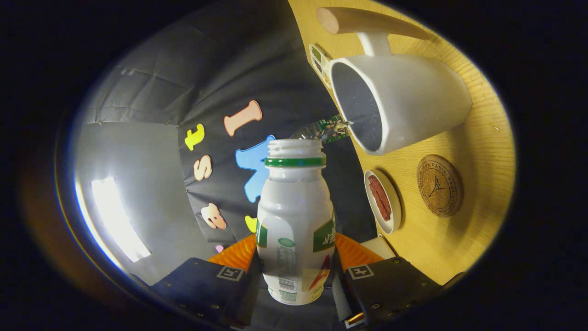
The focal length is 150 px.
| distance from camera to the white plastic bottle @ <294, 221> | 8 centimetres |
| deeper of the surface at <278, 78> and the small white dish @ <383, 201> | the surface at <278, 78> |
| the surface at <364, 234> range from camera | 68 centimetres |
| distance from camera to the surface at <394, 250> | 30 centimetres |
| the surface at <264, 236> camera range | 9 centimetres |
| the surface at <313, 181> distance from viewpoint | 9 centimetres |
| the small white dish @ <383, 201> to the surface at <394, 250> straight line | 20 centimetres |
